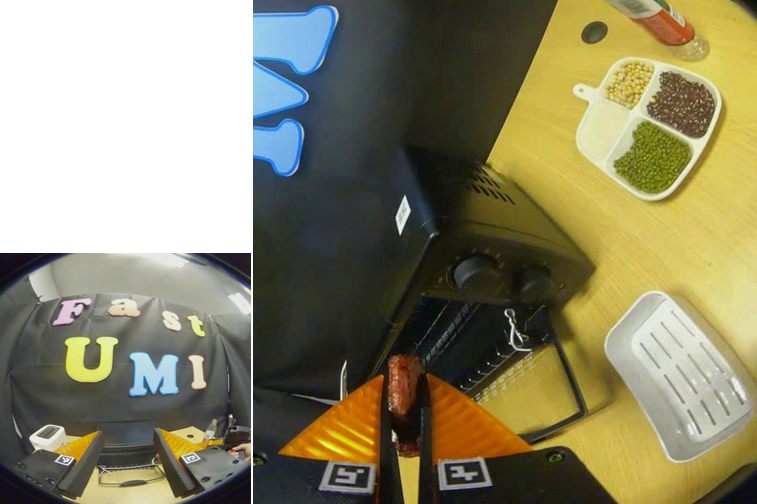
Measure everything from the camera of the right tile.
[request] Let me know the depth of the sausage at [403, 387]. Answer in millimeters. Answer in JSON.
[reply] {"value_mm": 103}
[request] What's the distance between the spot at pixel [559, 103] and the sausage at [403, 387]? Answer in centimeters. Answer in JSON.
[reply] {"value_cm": 43.1}
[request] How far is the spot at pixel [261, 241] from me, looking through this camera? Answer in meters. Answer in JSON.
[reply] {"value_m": 0.447}
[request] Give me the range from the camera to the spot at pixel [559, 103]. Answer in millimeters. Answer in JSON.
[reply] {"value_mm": 390}
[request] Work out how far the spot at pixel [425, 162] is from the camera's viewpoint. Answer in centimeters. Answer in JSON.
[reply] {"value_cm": 33.5}
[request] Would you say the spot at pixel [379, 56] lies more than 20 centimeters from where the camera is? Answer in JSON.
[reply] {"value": true}
